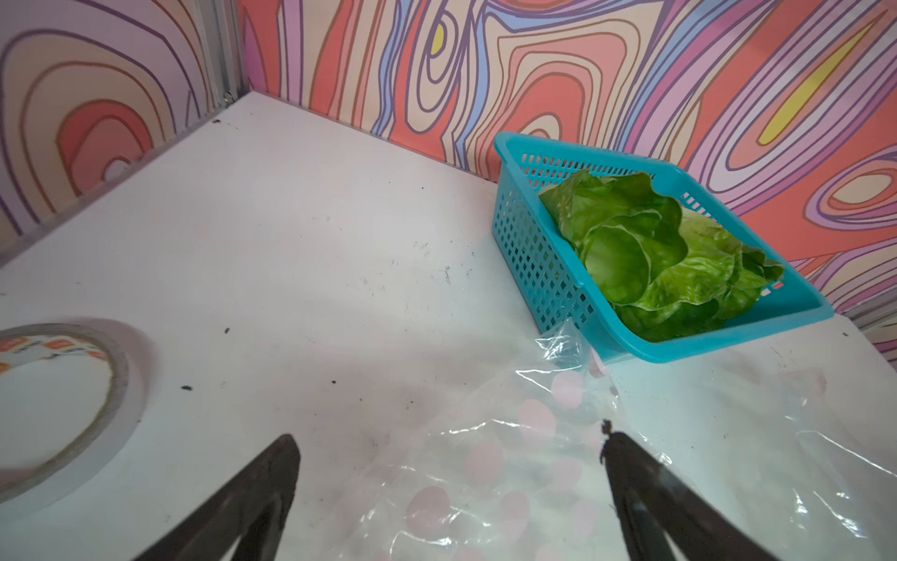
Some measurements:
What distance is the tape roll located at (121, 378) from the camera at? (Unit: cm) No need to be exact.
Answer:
18 cm
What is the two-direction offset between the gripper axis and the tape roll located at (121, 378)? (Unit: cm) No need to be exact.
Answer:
left 19 cm / down 4 cm
